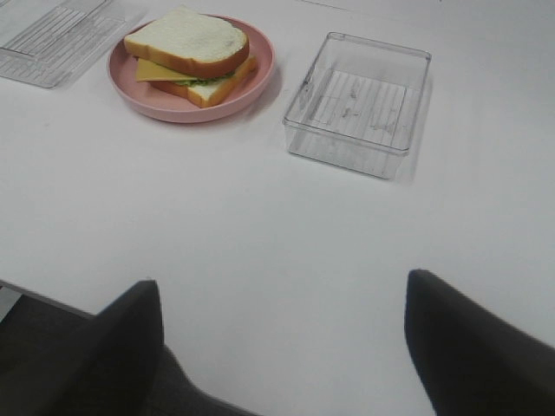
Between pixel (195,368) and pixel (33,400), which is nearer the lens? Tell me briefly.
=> That would be pixel (33,400).
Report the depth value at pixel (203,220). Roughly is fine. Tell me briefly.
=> About 17 inches from the camera.
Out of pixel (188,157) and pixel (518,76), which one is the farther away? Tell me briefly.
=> pixel (518,76)
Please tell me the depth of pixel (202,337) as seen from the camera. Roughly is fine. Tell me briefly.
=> 14 inches, roughly.
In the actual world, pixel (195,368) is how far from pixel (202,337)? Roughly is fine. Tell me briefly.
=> Looks like 1 inch.
